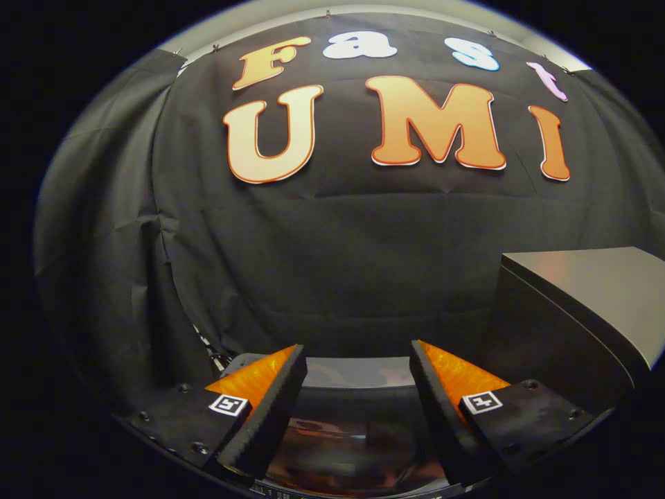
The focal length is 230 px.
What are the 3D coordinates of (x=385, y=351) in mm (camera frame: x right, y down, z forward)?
(191, 439, 759)

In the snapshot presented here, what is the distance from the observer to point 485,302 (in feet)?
2.048

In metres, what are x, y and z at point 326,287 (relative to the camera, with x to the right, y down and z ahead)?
(-0.020, 0.140, 0.716)

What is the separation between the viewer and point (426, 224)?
59.0cm

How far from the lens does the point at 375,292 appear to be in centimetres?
68.5

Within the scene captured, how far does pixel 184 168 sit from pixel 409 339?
1.104 metres

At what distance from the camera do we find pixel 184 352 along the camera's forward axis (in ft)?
2.260

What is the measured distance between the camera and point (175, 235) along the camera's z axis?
0.692 m

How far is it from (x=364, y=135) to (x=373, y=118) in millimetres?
67

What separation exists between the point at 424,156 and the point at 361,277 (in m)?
0.443

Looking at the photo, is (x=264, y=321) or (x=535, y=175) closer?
(x=535, y=175)

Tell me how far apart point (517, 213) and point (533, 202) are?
0.084 metres

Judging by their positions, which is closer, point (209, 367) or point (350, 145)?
point (350, 145)

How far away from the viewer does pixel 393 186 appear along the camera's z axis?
57.5 cm

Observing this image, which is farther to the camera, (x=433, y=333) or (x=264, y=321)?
(x=264, y=321)

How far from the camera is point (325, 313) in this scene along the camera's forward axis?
0.750 meters

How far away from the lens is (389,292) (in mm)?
675
